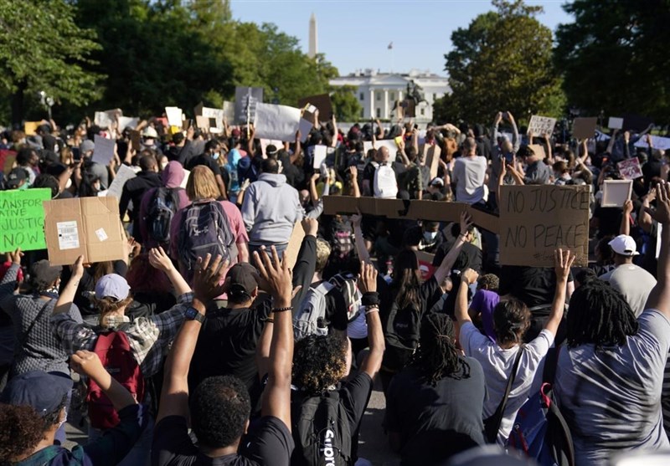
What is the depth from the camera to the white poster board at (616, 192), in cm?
796.1
